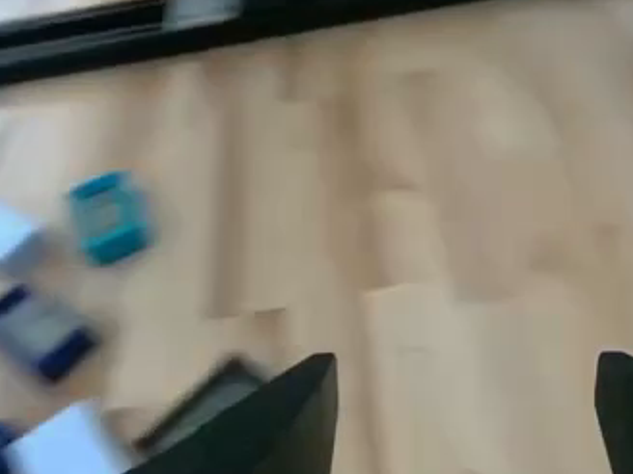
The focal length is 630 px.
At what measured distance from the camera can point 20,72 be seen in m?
0.547

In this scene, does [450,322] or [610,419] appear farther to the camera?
[450,322]

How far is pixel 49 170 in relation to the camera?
0.460 m

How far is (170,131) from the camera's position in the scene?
0.465 meters

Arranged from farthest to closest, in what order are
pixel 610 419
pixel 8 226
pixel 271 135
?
pixel 271 135
pixel 8 226
pixel 610 419

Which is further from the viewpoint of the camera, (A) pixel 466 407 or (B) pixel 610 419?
(A) pixel 466 407

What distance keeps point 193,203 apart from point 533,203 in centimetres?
20.8

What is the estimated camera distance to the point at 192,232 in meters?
0.389

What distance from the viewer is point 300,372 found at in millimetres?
96

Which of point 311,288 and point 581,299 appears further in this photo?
point 311,288

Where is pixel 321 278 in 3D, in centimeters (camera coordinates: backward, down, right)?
(-34.2, 2.3, 0.4)

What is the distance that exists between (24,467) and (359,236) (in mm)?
194

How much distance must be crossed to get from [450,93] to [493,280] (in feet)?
0.557

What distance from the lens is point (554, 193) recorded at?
1.140ft

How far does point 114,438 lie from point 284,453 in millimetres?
250

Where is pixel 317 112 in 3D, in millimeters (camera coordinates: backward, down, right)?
(-447, -87, 3)

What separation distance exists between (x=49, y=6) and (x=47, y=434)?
46.8cm

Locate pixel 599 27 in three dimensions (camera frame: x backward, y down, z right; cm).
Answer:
(-45.0, -15.9, 21.3)

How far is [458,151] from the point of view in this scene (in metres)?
0.390

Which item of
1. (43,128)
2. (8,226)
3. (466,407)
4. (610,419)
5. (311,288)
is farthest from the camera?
(43,128)

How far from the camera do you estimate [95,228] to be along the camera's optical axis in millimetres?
390

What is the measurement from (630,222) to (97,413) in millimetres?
289

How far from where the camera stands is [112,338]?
1.128 feet
